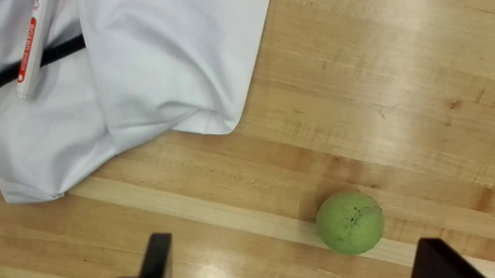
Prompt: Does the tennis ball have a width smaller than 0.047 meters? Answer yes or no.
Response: No.

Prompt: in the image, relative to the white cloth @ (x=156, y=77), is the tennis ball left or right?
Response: Right.

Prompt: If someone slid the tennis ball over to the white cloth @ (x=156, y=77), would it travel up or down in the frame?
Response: Up.

